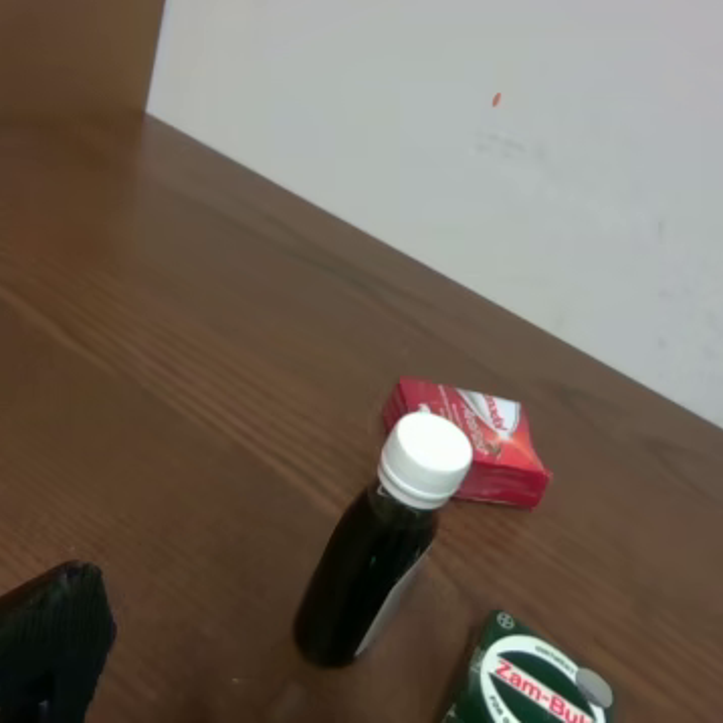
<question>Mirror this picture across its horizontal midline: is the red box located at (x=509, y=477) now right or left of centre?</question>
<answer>right</answer>
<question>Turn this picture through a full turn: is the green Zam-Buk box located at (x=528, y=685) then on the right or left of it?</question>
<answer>right</answer>
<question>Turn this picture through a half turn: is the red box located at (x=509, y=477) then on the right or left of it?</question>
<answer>left</answer>
